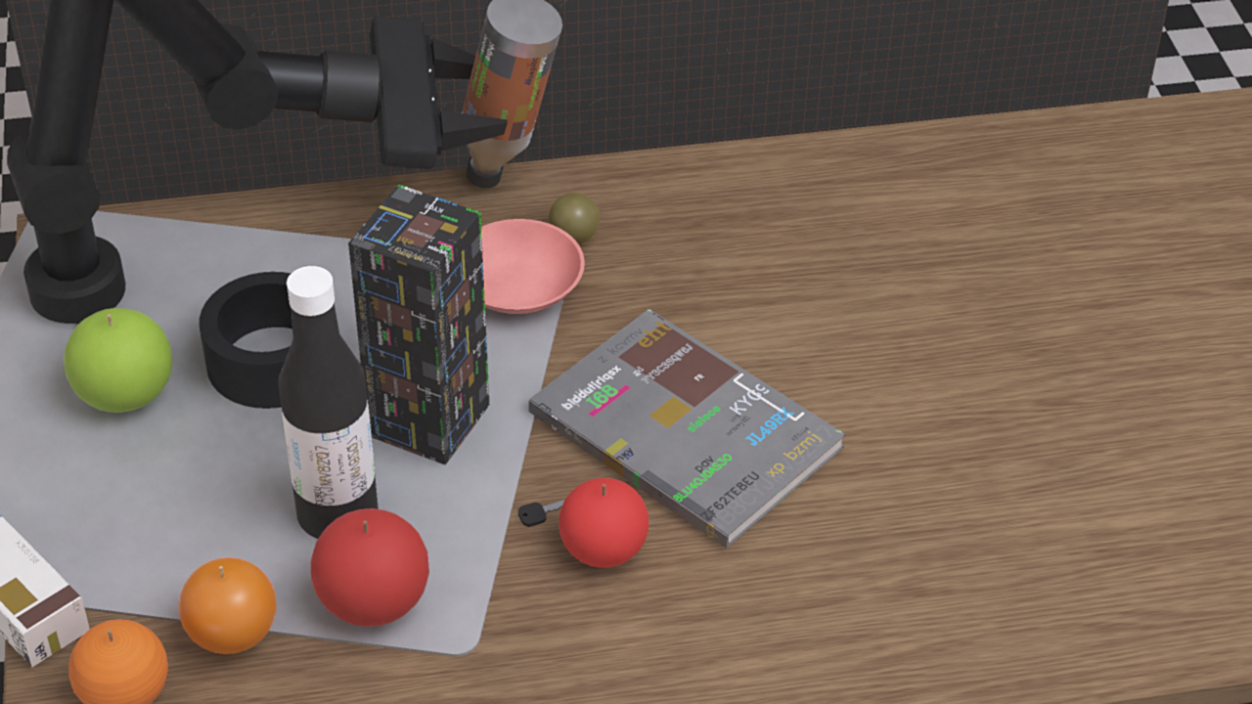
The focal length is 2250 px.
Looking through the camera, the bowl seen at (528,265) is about six feet away.
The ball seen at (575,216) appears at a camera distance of six feet.
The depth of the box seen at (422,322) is five feet.
